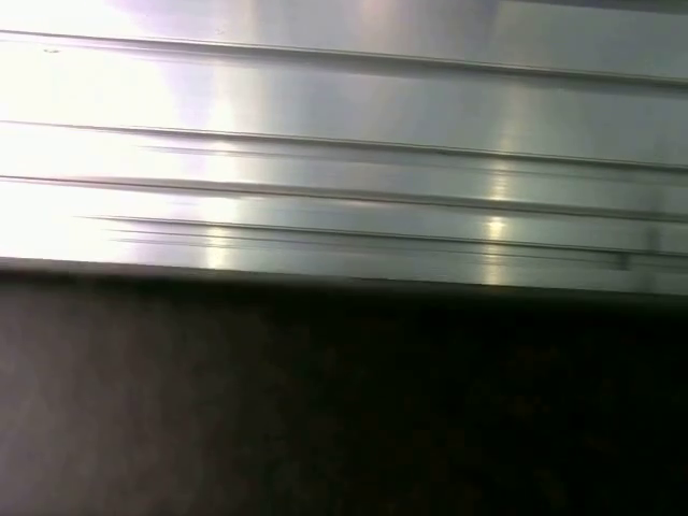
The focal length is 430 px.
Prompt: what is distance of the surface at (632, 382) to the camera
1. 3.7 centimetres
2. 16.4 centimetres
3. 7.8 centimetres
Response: 2

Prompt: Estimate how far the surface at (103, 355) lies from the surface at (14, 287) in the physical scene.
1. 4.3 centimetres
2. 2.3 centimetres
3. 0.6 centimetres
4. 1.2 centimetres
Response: 1

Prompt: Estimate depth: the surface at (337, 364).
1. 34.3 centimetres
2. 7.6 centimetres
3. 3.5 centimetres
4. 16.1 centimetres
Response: 4

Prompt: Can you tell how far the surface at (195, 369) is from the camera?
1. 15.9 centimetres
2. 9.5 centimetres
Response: 1

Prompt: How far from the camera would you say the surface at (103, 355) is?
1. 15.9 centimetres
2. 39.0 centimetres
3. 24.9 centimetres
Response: 1

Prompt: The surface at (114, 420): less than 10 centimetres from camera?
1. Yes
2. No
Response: 2

